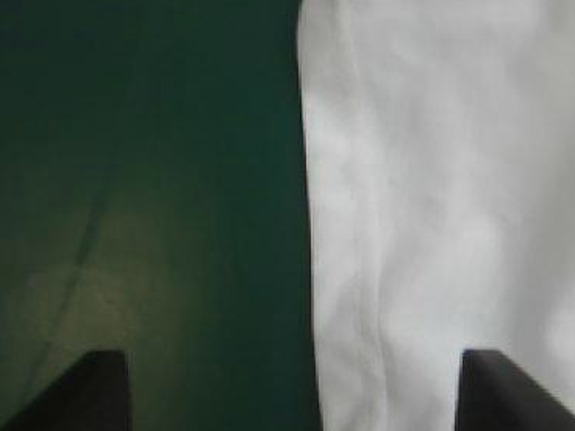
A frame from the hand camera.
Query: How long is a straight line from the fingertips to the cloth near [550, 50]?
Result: 16.0 cm
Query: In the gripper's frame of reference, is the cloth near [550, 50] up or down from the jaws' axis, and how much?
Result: up by 3.1 cm
